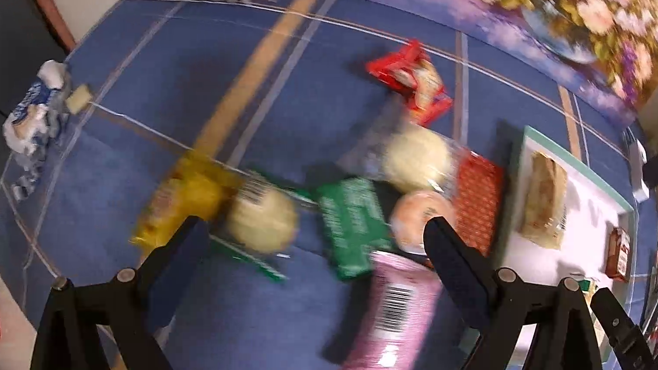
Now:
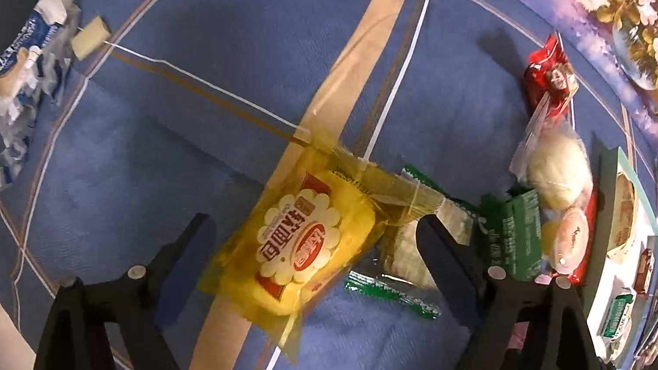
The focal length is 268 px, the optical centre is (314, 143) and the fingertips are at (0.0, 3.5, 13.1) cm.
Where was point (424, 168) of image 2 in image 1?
[274, 168]
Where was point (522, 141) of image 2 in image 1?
[362, 138]
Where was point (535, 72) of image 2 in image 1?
[381, 76]
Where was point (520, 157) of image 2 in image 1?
[360, 151]
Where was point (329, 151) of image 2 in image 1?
[201, 161]
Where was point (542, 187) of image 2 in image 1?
[390, 175]
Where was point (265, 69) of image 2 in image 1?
[175, 114]
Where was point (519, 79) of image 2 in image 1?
[387, 87]
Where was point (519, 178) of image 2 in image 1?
[354, 169]
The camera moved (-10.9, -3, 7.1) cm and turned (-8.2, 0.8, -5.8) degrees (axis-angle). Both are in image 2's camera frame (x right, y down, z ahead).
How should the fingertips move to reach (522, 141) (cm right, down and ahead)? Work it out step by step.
In image 1: (362, 138)
Lens distortion: too large to triangulate
Depth by eye ≈ 14.6 cm
Right of the camera ≈ 14.6 cm
Down from the camera ≈ -0.1 cm
Offset = (right, down, depth) − fingertips = (14.6, -0.1, 14.6) − (0.0, 3.5, 13.1) = (14.6, -3.6, 1.5) cm
Between the fingers? no
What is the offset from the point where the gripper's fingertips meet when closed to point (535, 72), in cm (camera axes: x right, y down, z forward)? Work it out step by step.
In image 1: (381, 76)
Lens distortion: too large to triangulate
Depth by eye ≈ 15.2 cm
Right of the camera ≈ 17.5 cm
Down from the camera ≈ -5.7 cm
Offset = (right, down, depth) − fingertips = (17.5, -5.7, 15.2) − (0.0, 3.5, 13.1) = (17.5, -9.2, 2.1) cm
Between the fingers? no
